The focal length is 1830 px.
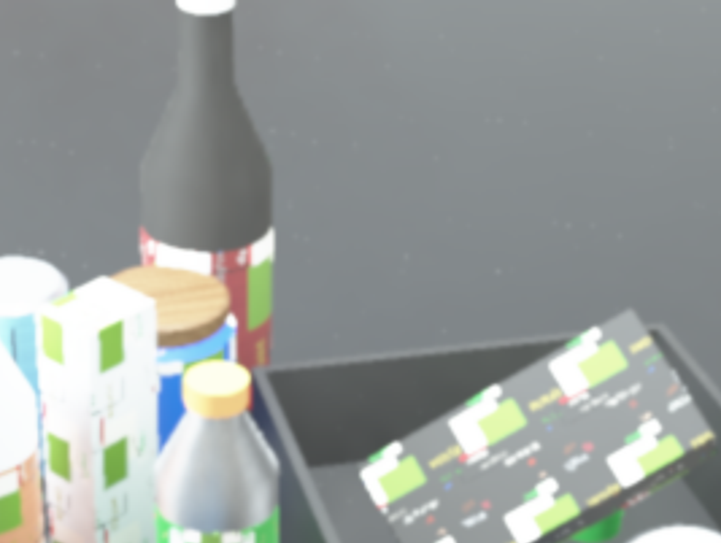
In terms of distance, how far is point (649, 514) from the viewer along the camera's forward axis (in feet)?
3.537

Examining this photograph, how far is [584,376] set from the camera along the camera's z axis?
3.173ft

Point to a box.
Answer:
(101,441)

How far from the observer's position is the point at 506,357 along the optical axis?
1108mm

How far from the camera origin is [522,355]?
1110 millimetres

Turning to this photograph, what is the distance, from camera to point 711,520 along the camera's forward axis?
42.35 inches
